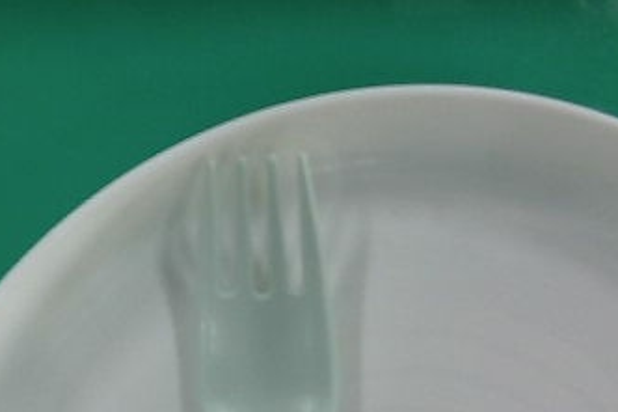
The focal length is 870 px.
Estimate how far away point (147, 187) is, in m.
0.141
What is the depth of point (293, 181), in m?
0.152
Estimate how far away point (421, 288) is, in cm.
15.8
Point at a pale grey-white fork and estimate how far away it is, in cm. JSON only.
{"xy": [267, 386], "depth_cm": 15.3}
